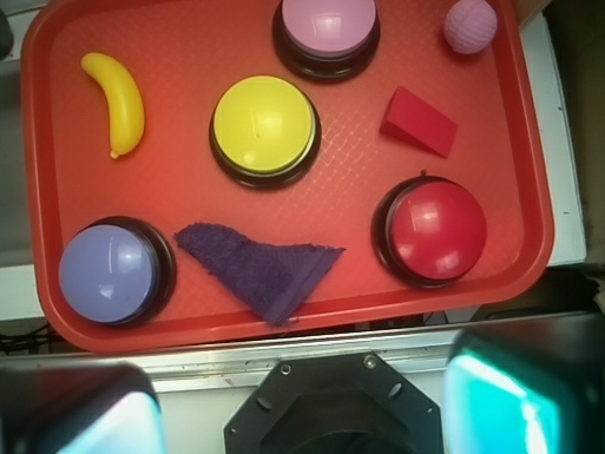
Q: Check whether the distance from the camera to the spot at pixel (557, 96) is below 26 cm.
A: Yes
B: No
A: B
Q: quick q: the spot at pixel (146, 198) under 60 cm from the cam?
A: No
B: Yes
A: B
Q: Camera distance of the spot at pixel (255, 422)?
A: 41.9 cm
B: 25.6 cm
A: B
